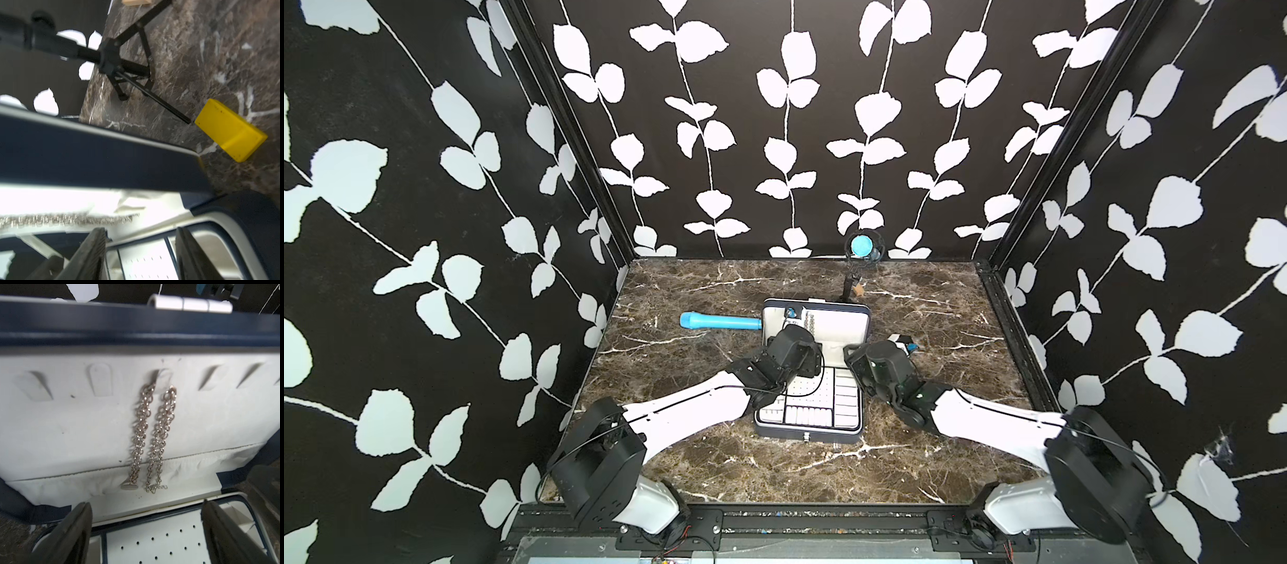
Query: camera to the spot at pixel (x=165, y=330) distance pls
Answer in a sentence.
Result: That's 6.0 cm.
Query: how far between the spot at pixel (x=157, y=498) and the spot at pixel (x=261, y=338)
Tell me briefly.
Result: Straight line: 15.6 cm.
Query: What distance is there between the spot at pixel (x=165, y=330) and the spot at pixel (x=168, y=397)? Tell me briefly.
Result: ~3.3 cm
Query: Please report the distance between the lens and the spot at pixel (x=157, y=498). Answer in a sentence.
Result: That's 17.0 cm.
